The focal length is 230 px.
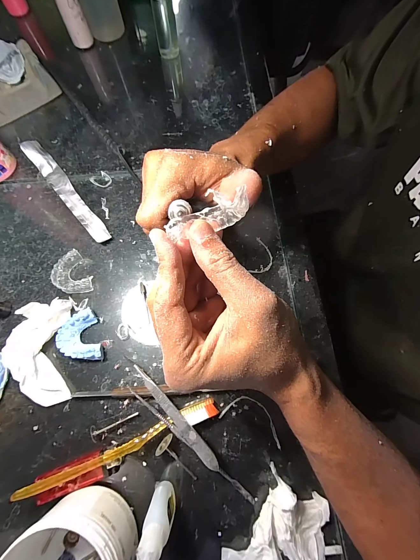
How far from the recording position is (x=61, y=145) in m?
0.359

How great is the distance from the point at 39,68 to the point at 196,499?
0.609 metres

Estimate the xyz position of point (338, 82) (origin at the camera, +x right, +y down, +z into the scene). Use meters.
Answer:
(0.154, -0.235, 0.287)

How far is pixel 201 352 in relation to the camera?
134mm

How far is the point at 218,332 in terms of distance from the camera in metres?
0.141

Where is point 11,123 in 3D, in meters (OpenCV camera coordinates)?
(-0.314, -0.247, 0.372)

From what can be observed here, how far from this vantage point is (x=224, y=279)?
0.136m

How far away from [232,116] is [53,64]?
32.0 centimetres

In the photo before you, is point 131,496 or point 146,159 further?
point 131,496

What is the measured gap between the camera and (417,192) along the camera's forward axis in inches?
8.99

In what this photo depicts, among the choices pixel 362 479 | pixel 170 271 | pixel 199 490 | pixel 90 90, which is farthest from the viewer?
pixel 90 90

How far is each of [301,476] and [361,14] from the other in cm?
208.2

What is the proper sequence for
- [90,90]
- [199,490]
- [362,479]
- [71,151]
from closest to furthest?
[362,479] < [199,490] < [71,151] < [90,90]

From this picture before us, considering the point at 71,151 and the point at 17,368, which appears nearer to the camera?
the point at 17,368

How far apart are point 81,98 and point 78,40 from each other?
0.434 ft

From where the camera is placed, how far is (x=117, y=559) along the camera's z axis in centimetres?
16.6

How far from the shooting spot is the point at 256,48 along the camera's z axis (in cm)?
117.3

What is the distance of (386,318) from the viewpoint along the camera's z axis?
0.961 feet

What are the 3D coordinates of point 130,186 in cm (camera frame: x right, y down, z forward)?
(-11.3, -13.2, 33.4)

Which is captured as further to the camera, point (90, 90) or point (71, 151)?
point (90, 90)

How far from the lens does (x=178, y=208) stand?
6.16 inches

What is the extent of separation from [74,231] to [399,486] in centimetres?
40.4

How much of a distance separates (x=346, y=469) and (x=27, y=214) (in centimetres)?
44.0
